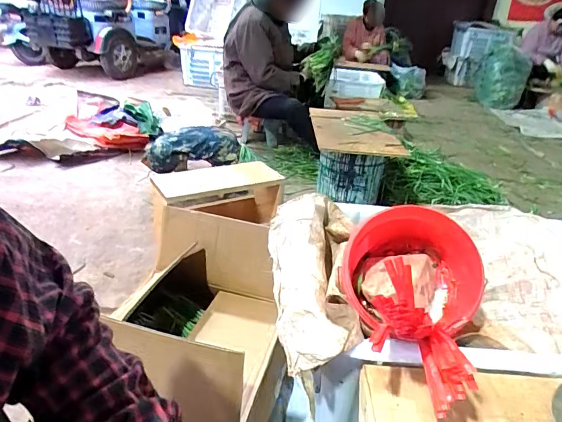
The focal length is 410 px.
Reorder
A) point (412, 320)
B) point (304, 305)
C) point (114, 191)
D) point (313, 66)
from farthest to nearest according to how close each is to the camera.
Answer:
point (313, 66), point (114, 191), point (304, 305), point (412, 320)

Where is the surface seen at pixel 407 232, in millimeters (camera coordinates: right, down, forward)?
(222, 37, 718)

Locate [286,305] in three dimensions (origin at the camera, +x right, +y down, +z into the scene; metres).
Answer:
(0.010, 0.165, 0.716)

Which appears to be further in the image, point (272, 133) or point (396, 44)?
point (396, 44)

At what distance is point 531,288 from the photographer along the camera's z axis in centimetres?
76.9

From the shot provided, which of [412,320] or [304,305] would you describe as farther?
[304,305]

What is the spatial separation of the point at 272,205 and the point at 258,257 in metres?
0.329

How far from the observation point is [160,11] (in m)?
2.368

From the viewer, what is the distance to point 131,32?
2.323 m

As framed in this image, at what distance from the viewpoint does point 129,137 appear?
186.3cm

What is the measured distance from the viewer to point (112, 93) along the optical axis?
227.7cm

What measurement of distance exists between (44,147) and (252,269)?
1.234 meters

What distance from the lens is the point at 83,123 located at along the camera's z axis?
1.921 metres

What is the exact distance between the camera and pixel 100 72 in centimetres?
248.0

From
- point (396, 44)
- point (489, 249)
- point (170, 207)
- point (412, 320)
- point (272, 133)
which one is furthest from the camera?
point (396, 44)

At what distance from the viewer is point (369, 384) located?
0.595 m

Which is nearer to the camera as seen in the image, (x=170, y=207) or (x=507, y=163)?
(x=170, y=207)

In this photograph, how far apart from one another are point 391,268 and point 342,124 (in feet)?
3.919

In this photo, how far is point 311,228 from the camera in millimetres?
872

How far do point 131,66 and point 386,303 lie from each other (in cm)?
262.4

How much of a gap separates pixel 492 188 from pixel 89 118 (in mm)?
1862

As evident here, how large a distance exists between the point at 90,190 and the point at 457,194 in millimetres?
1495

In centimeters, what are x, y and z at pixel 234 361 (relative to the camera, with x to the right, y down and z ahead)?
(-7.0, 22.4, 60.7)
